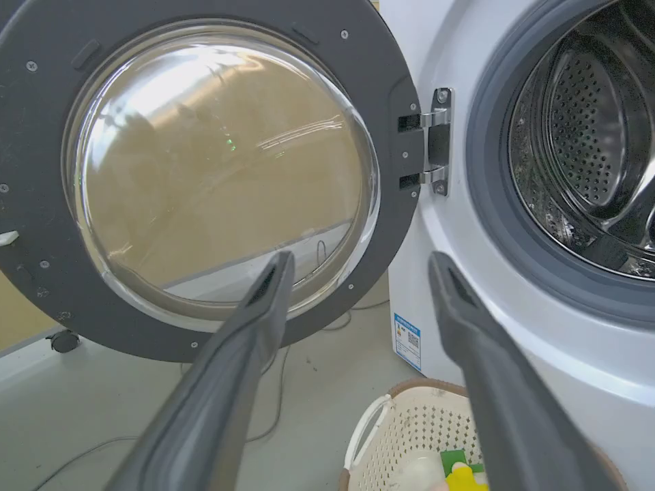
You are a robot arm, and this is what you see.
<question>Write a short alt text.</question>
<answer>Open white washing machine with a cream basket beneath it, seen between two gripper fingers.</answer>
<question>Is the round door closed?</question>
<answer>No, it's open.</answer>
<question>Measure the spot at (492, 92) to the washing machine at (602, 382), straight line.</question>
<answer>35.3cm.</answer>
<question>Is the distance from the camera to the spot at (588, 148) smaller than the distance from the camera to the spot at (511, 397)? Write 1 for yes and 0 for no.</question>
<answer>0</answer>
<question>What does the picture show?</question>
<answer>A gripper's two grey fingers reach toward an open front-loading washing machine, with a cream basket holding a few items on the floor below.</answer>
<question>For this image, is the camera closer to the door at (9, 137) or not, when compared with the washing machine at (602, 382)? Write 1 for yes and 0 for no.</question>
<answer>1</answer>
